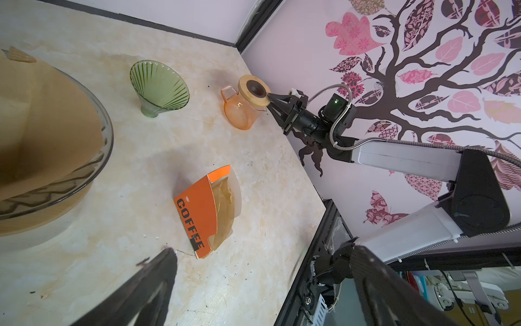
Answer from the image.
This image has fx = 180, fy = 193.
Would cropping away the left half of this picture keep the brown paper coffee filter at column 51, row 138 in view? No
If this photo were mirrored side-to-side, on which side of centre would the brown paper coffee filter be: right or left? Right
